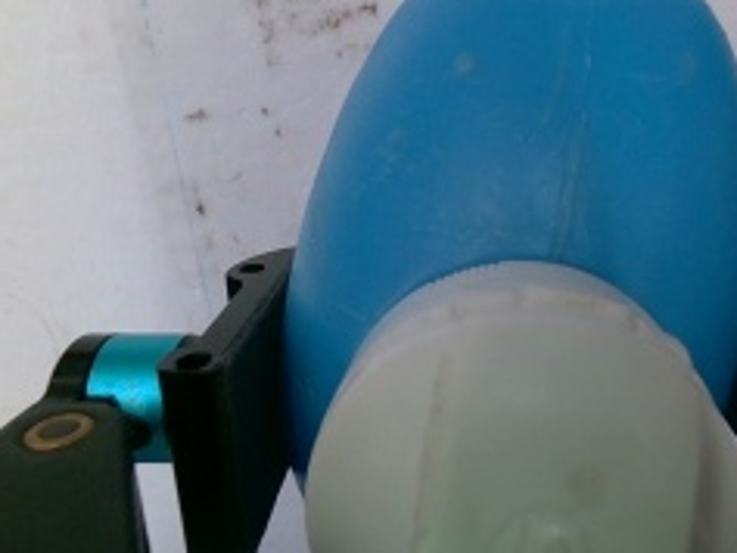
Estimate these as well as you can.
Query: What's the distance from my viewpoint to the spot at (169, 514)?
A. 1288 millimeters
B. 605 millimeters
C. 2742 millimeters
D. 284 millimeters
Result: D
Query: Can you measure the spot at (206, 430) to the spot at (17, 1)?
A. 216 millimeters
B. 119 millimeters
Result: A
Query: Quick one: the spot at (69, 147) nearer the lens than the spot at (213, 393)?
A. No
B. Yes
Result: A
Query: please estimate depth for the spot at (17, 1)
A. 497 millimeters
B. 239 millimeters
C. 115 millimeters
D. 1032 millimeters
Result: B
Query: The spot at (129, 20) or the spot at (101, 355): which one is farther away from the camera?
A. the spot at (129, 20)
B. the spot at (101, 355)
Result: A
Query: Check: the spot at (206, 430) nearer than 40 millimeters to camera?
A. Yes
B. No
Result: B
